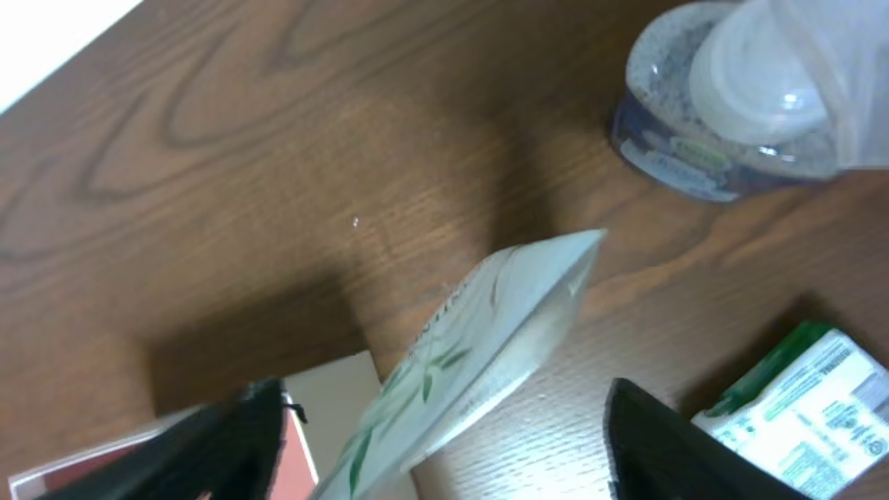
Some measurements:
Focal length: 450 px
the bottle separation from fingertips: 121 millimetres
